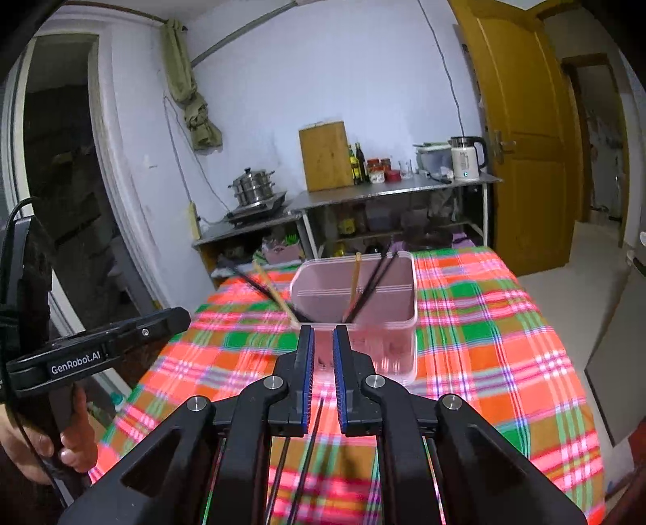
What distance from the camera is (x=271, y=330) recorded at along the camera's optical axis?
44.3cm

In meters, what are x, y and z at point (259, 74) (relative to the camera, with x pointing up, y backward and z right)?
(1.367, -1.286, -0.426)

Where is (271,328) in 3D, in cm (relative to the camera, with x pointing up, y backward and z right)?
(-10.7, -45.1, -9.3)

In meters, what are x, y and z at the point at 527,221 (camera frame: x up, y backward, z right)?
(0.311, -1.146, 1.310)

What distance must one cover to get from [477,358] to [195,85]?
77.81 inches

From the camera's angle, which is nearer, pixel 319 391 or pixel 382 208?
pixel 319 391

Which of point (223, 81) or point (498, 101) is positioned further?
point (223, 81)

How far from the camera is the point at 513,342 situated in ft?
0.873

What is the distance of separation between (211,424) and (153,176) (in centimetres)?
151.0

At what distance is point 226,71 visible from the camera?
1.273 m

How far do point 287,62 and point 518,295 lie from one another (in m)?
1.807

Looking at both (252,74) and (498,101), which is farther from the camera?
(252,74)

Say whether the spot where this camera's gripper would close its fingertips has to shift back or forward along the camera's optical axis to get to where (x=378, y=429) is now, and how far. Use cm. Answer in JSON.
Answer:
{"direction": "back", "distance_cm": 6.3}

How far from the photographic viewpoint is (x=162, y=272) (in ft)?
3.954

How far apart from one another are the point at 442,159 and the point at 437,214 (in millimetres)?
371

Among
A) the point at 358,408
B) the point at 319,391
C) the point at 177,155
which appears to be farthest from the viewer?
the point at 177,155

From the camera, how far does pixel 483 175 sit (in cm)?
107.6

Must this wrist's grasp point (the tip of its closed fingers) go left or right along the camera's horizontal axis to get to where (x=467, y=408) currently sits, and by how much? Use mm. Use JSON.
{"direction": "right", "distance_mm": 47}

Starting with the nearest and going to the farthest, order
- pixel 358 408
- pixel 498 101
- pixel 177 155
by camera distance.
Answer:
pixel 358 408 < pixel 498 101 < pixel 177 155

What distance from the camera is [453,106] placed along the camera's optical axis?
1209 millimetres

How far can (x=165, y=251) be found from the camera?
1.212 metres

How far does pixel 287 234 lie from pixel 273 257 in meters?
0.153

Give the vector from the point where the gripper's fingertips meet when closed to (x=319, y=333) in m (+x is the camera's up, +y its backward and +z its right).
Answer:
(-0.034, -0.147, -0.002)

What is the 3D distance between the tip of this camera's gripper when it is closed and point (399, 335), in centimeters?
14.7

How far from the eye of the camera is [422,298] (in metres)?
0.416

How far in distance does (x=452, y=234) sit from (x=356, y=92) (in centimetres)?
108.4

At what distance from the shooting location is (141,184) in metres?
1.026
